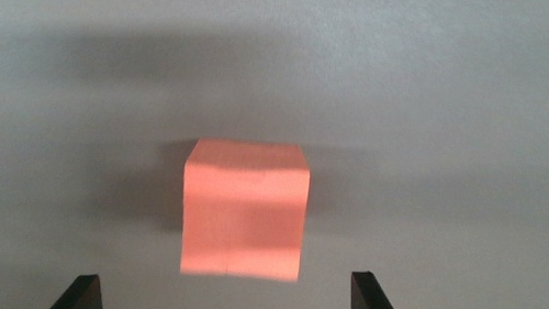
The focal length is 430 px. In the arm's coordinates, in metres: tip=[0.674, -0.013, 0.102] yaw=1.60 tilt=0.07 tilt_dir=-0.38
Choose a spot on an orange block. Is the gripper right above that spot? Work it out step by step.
Orange block: at (246, 190)
Spot straight below the gripper: (236, 219)
Gap right in the picture ≈ 0.004 m
Gap up in the picture ≈ 0.015 m
Picture right, in the arm's axes = (cos(yaw), sin(yaw)) = (cos(1.60), sin(1.60)) = (-0.029, 1.000)
Picture up, in the arm's axes = (-sin(yaw), cos(yaw)) = (-1.000, -0.029)
Move = gap right × picture right + gap up × picture up = 0.004 × (-0.029, 1.000) + 0.015 × (-1.000, -0.029) = (-0.015, 0.004) m
New position = tip + move = (0.674, -0.013) + (-0.015, 0.004) = (0.659, -0.009) m
Distance to move = √((-0.015)² + 0.004²) = 0.016 m
Lined up (within 0.02 m)? 0.016 < 0.02, so yes
